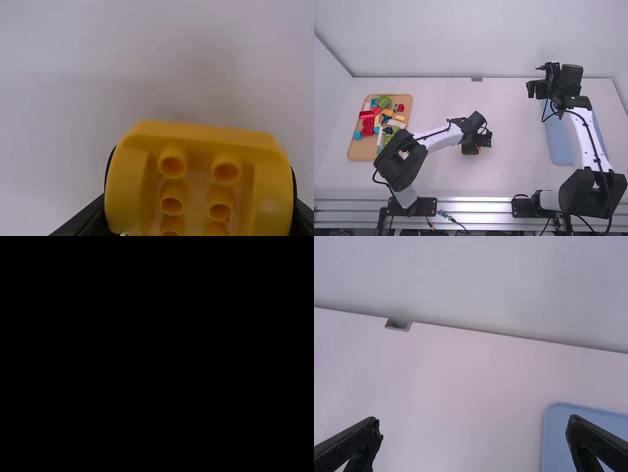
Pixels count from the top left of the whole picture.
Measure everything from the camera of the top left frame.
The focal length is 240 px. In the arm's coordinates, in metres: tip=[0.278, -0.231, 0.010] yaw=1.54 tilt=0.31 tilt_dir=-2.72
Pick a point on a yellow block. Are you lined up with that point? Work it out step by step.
Yellow block: at (198, 180)
Going straight down, the gripper lands at: (192, 201)
Gap right in the image ≈ 0.004 m
Gap up in the image ≈ 0.018 m
Image right, in the arm's axes = (cos(yaw), sin(yaw)) = (cos(1.54), sin(1.54)) = (0.031, 1.000)
Image up, in the arm's axes = (-sin(yaw), cos(yaw)) = (-1.000, 0.031)
Move = gap right × image right + gap up × image up = 0.004 × (0.031, 1.000) + 0.018 × (-1.000, 0.031) = (-0.018, 0.005) m
Target = tip + move = (0.278, -0.231) + (-0.018, 0.005) = (0.260, -0.226) m
Length of the move = √((-0.018)² + 0.005²) = 0.019 m
Lined up (within 0.02 m)? 0.019 < 0.02, so yes
